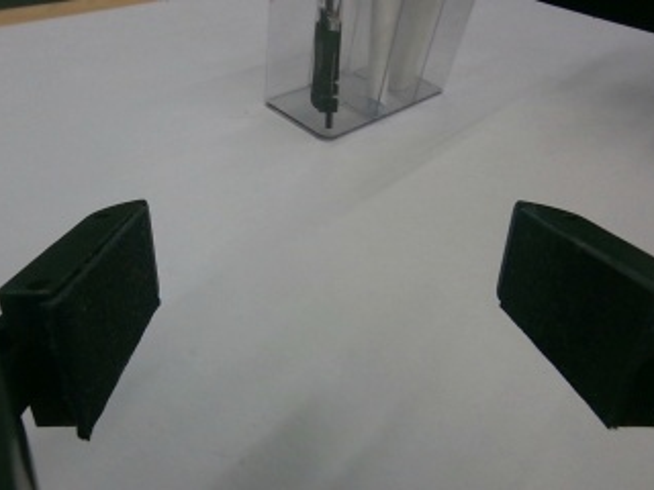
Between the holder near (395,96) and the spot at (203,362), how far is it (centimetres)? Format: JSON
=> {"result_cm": 21.1}
